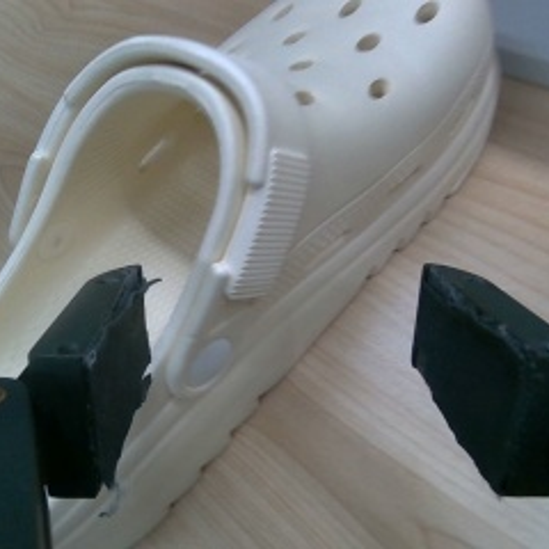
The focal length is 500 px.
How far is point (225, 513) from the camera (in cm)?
16.6
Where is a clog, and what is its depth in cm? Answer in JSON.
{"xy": [273, 172], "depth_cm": 11.3}
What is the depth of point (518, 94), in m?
0.211
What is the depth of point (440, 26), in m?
0.158
